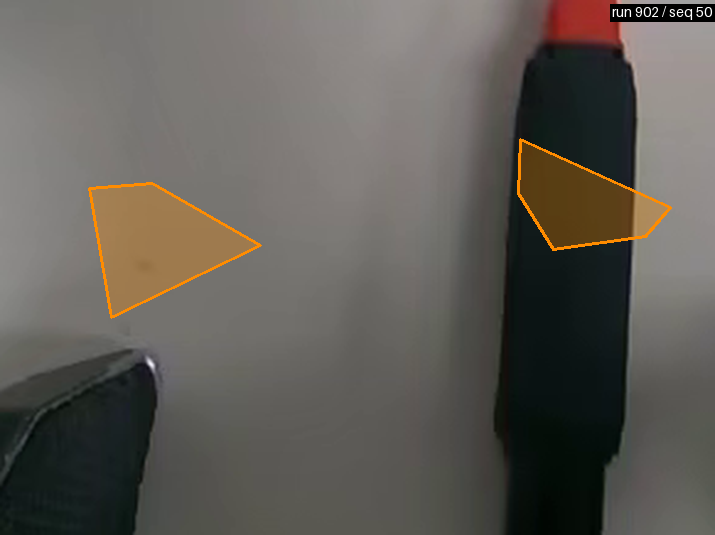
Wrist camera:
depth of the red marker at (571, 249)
It's 0.100 m away.
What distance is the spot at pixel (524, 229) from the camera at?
0.103 m from the camera.
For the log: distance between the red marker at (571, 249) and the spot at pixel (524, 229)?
I get 0.006 m.
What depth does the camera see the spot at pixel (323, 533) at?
I'd say 0.098 m.
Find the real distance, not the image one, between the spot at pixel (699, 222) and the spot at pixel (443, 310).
Around 0.031 m.
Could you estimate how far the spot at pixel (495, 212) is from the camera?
0.109 m, roughly.
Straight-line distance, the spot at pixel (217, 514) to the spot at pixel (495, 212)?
I'd say 0.044 m.
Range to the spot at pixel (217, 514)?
Depth: 0.098 m.
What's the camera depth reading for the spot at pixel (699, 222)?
It's roughly 0.107 m from the lens.
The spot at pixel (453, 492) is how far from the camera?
It's 0.100 m away.
